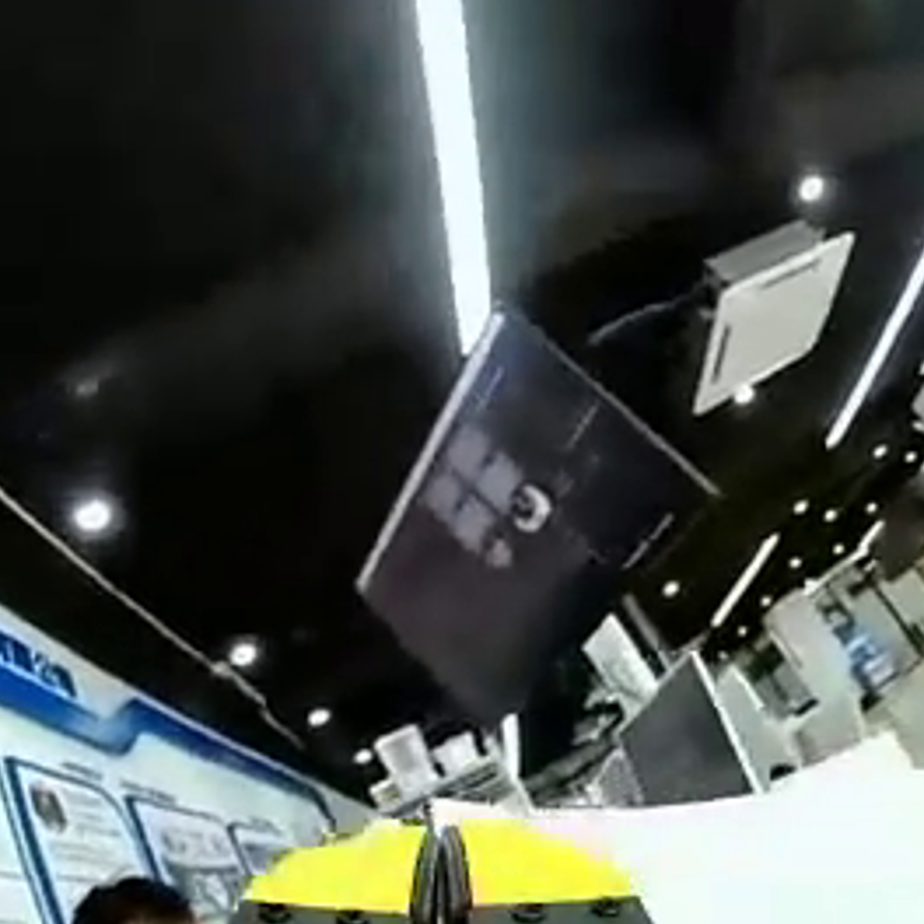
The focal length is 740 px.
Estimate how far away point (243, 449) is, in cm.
291.7
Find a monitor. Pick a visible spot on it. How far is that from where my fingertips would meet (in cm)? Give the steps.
Where the fingertips would meet: at (498, 792), depth ≈ 12.8 cm
Monitor: at (540, 491), depth ≈ 95.1 cm
Forward = object depth - fingertip depth = 95.1 - 12.8 = 82.3 cm
Right of the fingertips ≈ 12.3 cm
Down from the fingertips ≈ -5.7 cm
Distance = sqrt(forward^2 + right^2 + down^2) = sqrt(82.3^2 + 12.3^2 + (-5.7)^2) = 83.4 cm
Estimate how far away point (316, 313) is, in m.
2.587
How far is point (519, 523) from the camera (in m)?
0.992
